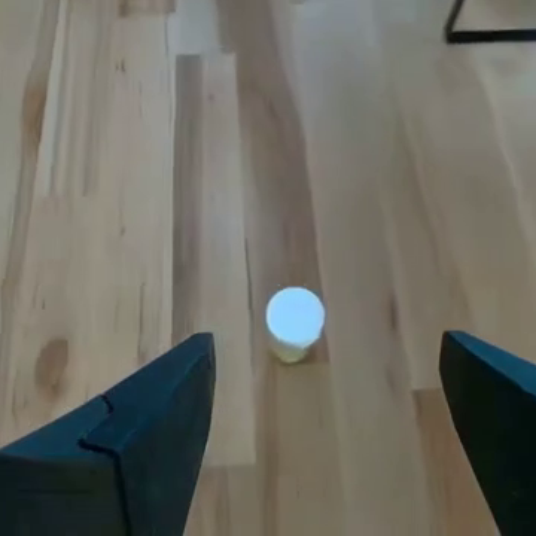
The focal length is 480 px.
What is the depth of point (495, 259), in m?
0.30
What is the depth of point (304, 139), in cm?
32.4
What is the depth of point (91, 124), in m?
0.32
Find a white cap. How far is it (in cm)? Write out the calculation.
Pixel: (295, 307)
Edge pixels: (267, 324), (322, 324)
Span in the image = 322 - 267 = 55 px
Physical span ≈ 2.5 cm
Depth = focal length * physical span / span in the image = 480 * 2.5 / 55 = 21.8 cm
